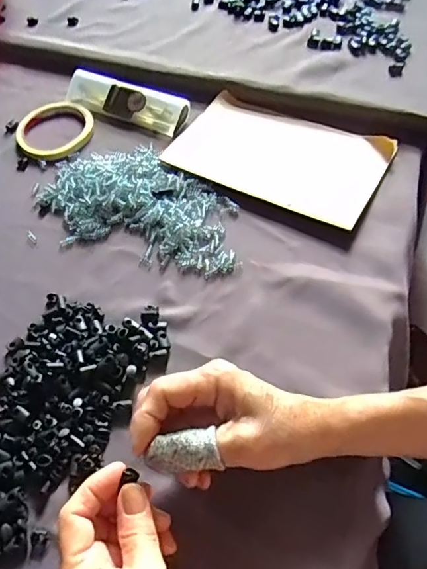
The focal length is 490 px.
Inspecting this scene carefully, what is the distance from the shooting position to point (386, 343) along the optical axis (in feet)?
1.342

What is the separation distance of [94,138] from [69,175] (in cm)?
7.4

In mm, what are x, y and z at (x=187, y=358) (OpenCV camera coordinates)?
(-24, 59, 394)

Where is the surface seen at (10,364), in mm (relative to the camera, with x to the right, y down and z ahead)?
(-164, 64, 374)

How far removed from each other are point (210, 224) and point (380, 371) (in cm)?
19.8

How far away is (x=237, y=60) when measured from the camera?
0.649 metres

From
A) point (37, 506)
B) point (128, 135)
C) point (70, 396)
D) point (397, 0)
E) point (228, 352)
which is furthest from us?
point (397, 0)

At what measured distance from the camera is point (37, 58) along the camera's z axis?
2.104ft

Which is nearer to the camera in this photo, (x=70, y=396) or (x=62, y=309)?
(x=70, y=396)

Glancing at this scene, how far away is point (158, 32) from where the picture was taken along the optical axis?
68.7 centimetres

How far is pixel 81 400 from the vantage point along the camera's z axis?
0.357 m

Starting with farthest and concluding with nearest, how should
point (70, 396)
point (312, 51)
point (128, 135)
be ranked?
point (312, 51) → point (128, 135) → point (70, 396)

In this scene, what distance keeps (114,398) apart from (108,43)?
1.729ft

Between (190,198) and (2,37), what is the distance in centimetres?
42.4

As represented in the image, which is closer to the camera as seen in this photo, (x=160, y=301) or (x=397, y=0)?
(x=160, y=301)

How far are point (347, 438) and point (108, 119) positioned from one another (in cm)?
45.1

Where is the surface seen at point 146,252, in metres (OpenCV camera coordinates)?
(-0.065, -0.030, 0.454)

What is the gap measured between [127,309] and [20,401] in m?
0.115

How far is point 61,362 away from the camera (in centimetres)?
36.9

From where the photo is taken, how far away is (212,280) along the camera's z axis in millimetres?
440

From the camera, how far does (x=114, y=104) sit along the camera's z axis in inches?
22.79

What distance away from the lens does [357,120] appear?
581mm

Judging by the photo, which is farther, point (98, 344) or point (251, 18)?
point (251, 18)
